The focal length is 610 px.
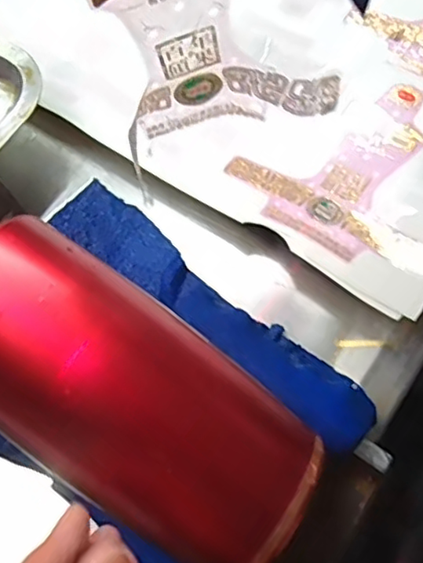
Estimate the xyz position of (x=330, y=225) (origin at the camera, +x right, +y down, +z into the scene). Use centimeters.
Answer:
(7.2, -3.4, 36.5)

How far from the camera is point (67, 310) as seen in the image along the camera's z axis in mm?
257

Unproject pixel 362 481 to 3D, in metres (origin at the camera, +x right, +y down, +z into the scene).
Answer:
(0.076, 0.101, 0.318)

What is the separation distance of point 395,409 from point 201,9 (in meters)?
0.232

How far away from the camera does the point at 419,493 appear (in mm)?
380

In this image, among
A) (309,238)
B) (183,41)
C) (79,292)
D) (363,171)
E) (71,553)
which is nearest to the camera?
(71,553)

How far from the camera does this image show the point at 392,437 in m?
0.404

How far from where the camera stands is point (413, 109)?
0.404 meters

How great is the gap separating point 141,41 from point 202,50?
0.090ft

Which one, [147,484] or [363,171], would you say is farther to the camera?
[363,171]

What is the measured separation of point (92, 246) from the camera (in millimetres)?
391

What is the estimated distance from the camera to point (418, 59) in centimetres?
41.8

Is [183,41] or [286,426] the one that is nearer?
[183,41]

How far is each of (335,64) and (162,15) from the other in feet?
0.756

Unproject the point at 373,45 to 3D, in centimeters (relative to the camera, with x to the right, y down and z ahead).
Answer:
(11.6, -16.8, 42.2)

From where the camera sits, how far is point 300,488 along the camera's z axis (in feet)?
0.859

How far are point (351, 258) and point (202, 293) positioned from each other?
0.092m

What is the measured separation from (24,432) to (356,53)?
1.083 feet

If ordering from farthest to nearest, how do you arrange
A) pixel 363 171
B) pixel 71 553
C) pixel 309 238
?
pixel 363 171 → pixel 309 238 → pixel 71 553

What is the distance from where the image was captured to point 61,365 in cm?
24.9

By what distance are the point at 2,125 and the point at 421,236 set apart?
256 millimetres

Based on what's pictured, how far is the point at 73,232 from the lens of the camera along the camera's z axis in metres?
0.396

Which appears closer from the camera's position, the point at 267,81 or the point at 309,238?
the point at 267,81
